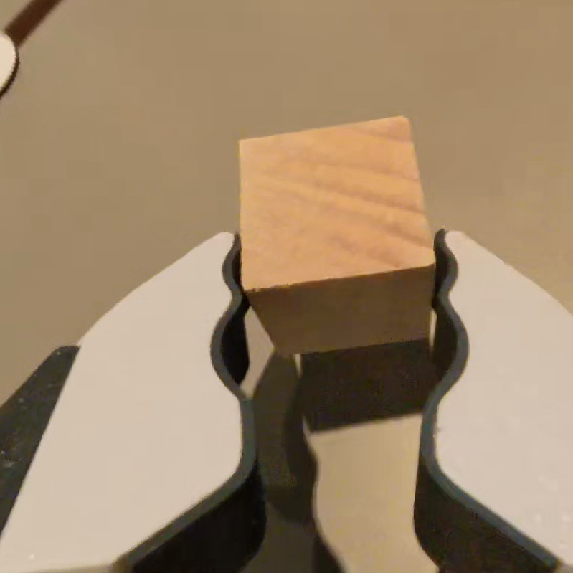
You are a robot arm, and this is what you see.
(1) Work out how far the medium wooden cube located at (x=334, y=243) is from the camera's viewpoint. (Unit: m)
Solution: 0.12 m.
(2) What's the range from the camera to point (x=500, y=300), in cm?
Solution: 10 cm.
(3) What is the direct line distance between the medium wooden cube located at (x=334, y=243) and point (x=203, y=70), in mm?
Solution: 168 mm.
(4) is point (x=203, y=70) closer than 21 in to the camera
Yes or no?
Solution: Yes.
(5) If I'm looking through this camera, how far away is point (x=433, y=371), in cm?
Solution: 16 cm.
